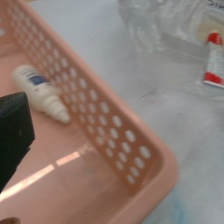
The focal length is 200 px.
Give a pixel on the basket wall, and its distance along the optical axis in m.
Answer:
[111,126], 0.156 m

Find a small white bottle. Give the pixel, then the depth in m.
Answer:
(38, 92), 0.206 m

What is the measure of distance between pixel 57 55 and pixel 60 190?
12.0cm

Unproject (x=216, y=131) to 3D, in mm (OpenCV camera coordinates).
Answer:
(123, 24, 232)

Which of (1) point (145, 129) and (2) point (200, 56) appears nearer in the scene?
(1) point (145, 129)

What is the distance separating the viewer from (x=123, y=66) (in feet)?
0.944

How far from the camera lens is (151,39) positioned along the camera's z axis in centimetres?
32.8

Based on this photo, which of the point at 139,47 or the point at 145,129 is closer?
the point at 145,129

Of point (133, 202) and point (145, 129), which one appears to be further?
point (145, 129)

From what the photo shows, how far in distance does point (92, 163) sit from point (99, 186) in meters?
0.023

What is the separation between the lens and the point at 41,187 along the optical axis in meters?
0.179

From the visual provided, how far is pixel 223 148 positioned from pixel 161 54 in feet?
0.541

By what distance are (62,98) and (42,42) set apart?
5.9 centimetres

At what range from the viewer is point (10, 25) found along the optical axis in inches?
10.53

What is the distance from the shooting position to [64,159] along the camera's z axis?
0.195 meters

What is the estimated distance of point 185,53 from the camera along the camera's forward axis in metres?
0.315

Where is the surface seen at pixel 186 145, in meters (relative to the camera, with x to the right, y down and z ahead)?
(0.082, 0.036, 0.218)

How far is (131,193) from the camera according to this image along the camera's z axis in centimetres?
17.7

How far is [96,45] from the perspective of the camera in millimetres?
312
